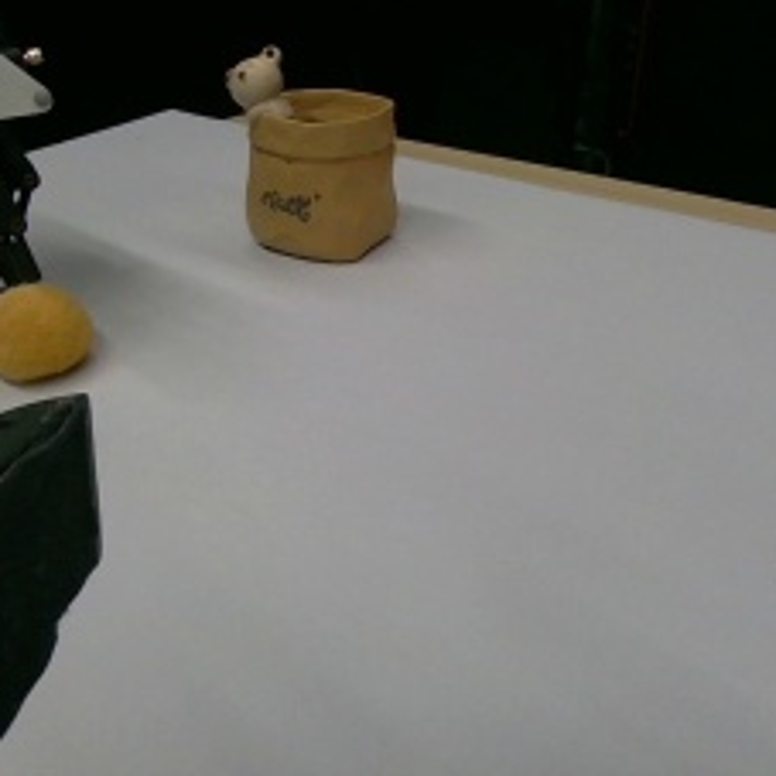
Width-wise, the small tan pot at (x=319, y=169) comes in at 8 cm.
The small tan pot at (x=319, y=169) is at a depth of 38 cm.
